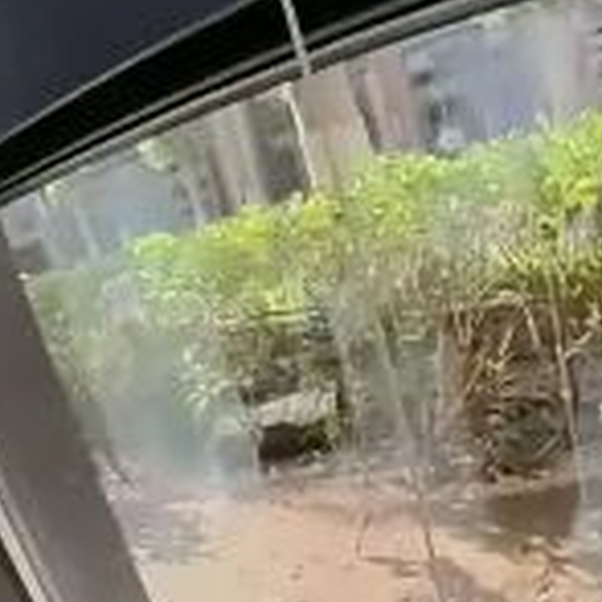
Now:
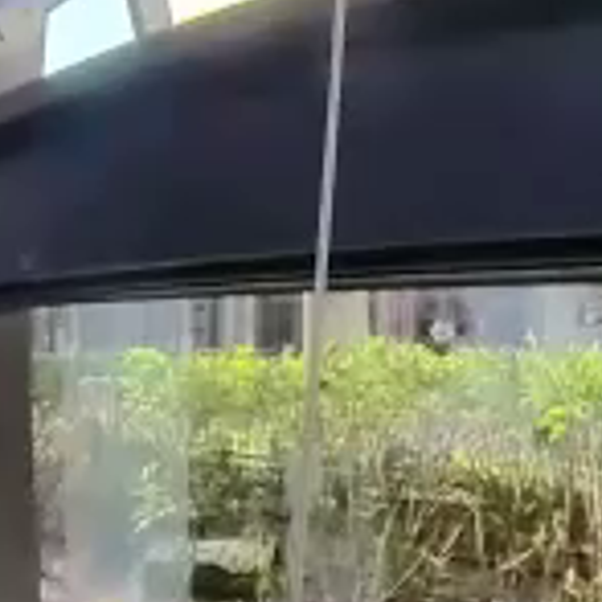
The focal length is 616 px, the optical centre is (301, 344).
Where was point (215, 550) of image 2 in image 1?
[278, 411]
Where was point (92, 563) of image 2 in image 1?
[165, 455]
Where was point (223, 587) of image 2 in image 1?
[295, 443]
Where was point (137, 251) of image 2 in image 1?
[19, 90]
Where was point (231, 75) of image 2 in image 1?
out of view
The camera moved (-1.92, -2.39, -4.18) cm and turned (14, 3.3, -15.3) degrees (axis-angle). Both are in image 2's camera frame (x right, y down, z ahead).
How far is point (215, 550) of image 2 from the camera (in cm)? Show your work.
In image 1: (278, 411)
Lens distortion: too large to triangulate
Depth: about 137.4 cm
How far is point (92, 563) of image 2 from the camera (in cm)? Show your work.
In image 1: (165, 455)
Lens distortion: too large to triangulate
Depth: about 141.0 cm
